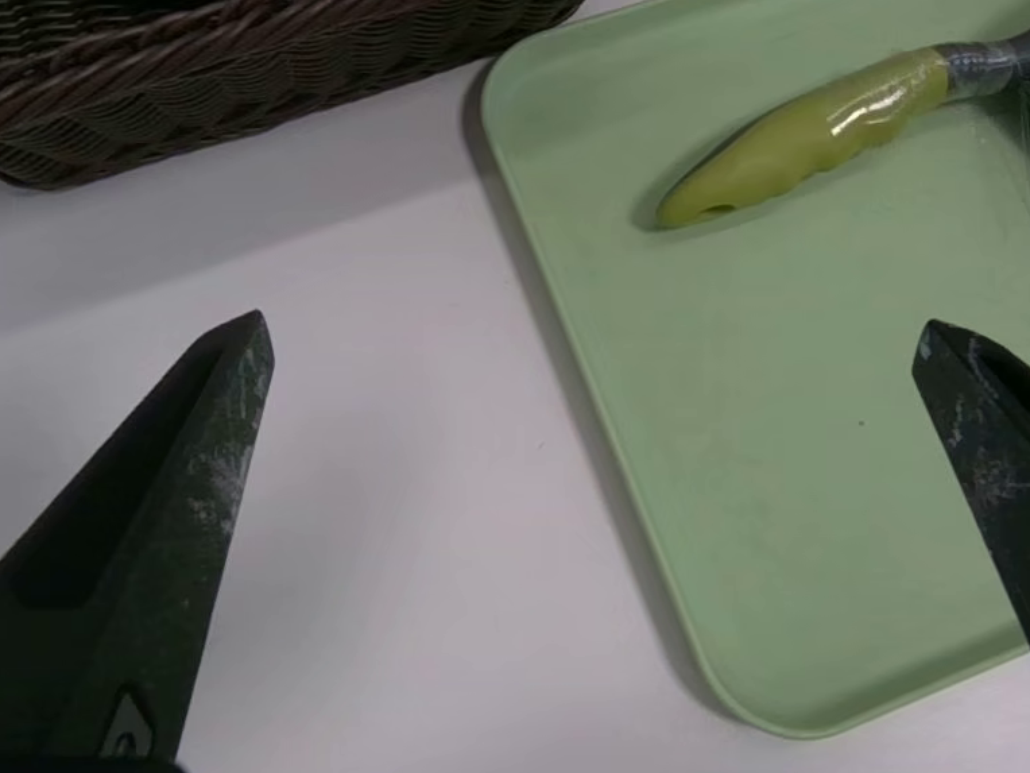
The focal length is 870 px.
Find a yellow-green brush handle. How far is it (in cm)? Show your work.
Pixel: (844, 119)
Opposite edges: (659, 211), (948, 68)
Apparent size = sqrt((948 - 659)^2 + (211 - 68)^2) = 322 px
True size: about 11.7 cm
Depth = focal length * true size / apparent size = 870 * 11.7 / 322 = 31.6 cm
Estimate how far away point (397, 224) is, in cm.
32.7
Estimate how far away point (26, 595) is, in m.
0.075
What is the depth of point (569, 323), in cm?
30.9
